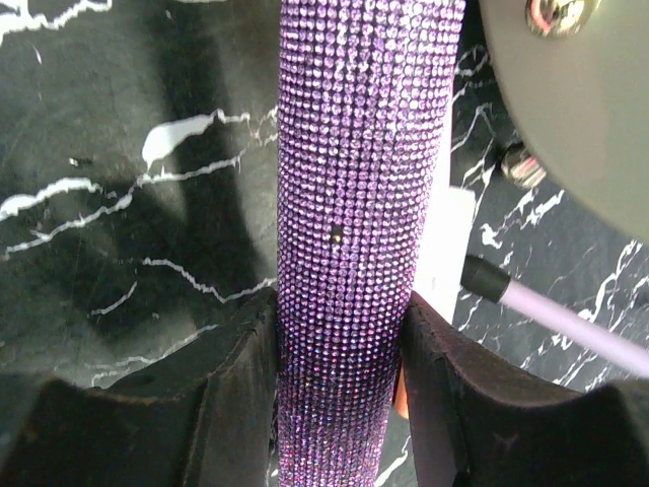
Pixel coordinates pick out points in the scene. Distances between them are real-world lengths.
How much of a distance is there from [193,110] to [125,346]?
82mm

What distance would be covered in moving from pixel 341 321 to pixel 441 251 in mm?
109

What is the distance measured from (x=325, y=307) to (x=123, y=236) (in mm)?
74

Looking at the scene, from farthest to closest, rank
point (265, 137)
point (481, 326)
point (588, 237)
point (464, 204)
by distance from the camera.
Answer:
point (588, 237) > point (481, 326) > point (464, 204) > point (265, 137)

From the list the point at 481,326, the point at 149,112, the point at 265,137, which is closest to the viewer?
the point at 149,112

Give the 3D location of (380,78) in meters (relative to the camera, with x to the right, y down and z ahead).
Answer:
(0.011, -0.032, 0.086)

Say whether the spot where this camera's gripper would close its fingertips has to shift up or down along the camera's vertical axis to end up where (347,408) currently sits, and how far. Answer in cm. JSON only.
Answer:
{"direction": "down", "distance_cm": 2.8}

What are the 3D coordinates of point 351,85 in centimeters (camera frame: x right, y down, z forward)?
(0.5, -3.1, 8.7)

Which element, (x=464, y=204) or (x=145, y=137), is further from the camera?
(x=464, y=204)

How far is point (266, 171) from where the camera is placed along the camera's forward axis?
166 millimetres

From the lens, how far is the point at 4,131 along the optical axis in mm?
123

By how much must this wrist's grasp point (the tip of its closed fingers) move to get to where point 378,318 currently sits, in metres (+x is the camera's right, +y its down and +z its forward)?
(0.008, 0.000, -0.035)

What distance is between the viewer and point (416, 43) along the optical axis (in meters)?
0.084

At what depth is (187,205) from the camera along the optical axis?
15.2 cm

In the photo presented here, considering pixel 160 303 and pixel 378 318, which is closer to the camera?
pixel 378 318

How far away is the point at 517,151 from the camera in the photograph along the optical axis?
226 mm

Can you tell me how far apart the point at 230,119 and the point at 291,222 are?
0.217 feet

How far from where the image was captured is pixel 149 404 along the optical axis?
0.050 metres

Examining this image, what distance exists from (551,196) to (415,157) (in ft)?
0.716

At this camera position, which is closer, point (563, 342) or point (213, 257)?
point (213, 257)

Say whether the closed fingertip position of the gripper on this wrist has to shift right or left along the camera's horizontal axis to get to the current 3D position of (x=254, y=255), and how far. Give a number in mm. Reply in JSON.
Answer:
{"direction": "left", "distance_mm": 32}

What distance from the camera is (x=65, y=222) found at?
13.3 cm

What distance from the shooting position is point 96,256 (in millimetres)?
140

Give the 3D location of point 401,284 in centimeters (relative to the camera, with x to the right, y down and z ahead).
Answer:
(2.0, 1.1, 11.3)

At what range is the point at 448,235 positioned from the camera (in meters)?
0.207

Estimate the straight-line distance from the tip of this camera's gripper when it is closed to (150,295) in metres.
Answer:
0.064

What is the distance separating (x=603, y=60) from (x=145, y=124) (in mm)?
163
